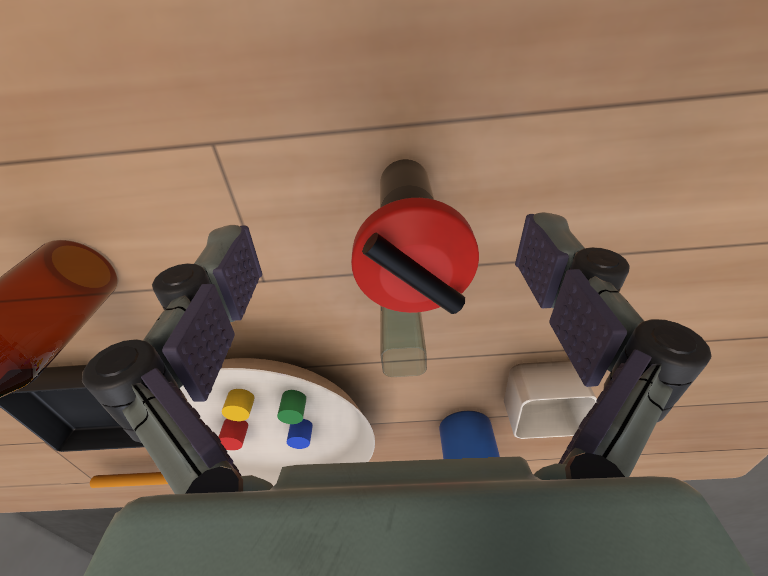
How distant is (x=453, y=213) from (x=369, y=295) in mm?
62

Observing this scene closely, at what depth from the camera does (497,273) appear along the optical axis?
0.325 m

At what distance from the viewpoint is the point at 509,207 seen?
0.936 feet

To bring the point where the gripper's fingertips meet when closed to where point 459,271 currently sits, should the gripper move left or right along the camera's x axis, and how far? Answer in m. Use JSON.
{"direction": "right", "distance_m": 0.036}

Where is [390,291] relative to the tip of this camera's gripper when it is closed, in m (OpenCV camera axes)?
(0.002, 0.017, 0.051)

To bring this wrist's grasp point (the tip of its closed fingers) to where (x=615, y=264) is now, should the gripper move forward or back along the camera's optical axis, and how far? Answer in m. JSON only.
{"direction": "back", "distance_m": 0.033}

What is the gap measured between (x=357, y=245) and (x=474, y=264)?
6.0cm

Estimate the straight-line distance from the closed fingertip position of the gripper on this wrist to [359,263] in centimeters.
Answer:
4.9

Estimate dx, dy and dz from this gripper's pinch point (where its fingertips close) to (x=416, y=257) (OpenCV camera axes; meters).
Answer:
(0.014, 0.000, 0.038)

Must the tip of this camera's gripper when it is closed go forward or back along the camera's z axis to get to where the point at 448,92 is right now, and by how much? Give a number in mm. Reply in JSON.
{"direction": "forward", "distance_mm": 95}

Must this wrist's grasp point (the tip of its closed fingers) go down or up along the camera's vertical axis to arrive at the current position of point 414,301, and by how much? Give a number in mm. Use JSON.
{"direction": "down", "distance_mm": 22}

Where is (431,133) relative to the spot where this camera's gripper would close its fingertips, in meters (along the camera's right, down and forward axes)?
(0.031, -0.090, 0.111)

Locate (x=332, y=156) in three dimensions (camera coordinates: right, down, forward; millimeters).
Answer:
(-36, -92, 259)

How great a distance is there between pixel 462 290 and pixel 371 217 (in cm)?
6.3

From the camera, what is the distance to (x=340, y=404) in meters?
0.423

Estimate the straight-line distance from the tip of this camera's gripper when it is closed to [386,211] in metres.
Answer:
0.041

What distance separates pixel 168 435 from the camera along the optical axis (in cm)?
7.1

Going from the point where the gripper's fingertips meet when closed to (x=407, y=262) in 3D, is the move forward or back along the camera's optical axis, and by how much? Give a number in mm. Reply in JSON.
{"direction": "forward", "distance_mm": 36}

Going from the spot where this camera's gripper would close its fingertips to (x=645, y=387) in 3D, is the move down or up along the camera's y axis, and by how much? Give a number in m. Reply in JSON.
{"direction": "down", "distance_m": 0.035}

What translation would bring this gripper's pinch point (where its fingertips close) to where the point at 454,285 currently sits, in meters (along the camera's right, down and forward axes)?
(0.035, 0.014, 0.052)
